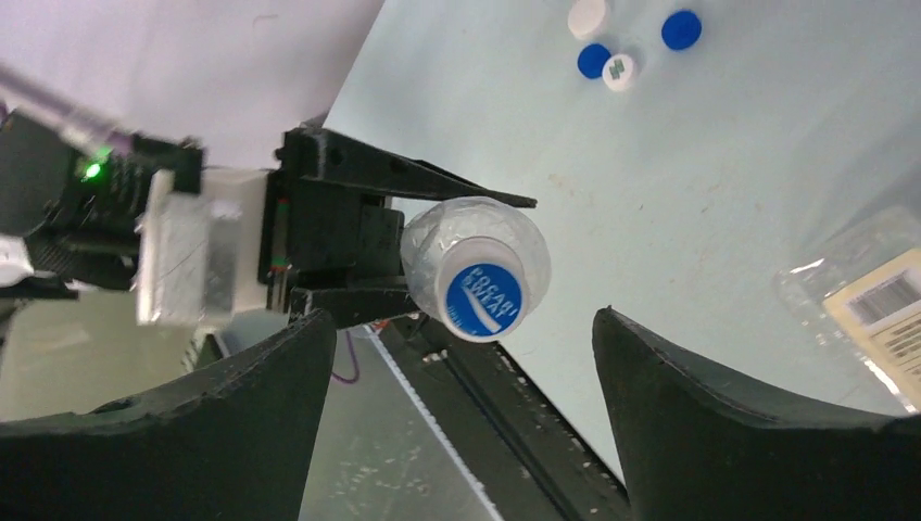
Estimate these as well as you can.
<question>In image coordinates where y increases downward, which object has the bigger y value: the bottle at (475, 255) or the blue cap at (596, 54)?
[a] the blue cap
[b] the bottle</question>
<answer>[b]</answer>
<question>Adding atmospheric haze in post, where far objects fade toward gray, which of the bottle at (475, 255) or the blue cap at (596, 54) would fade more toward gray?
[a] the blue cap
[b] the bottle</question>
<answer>[a]</answer>
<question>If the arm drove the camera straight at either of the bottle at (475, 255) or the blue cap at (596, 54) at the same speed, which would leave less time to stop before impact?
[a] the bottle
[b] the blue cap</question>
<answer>[a]</answer>
